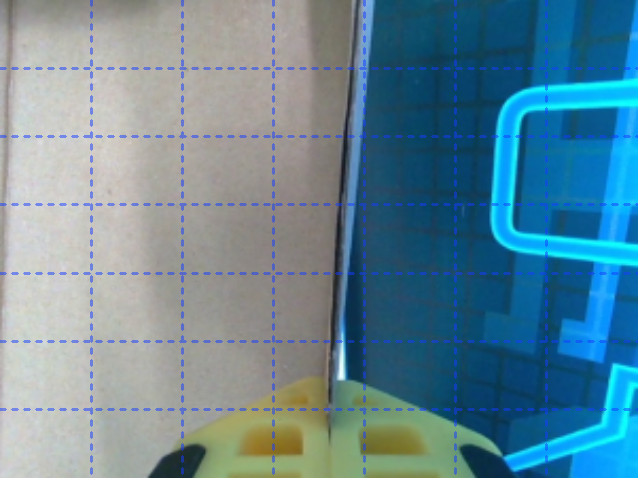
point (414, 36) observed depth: 14 in.
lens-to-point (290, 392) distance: 3 in.
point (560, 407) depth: 14 in.
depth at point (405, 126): 15 in.
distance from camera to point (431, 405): 17 in.
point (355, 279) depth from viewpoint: 18 in.
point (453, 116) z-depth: 14 in.
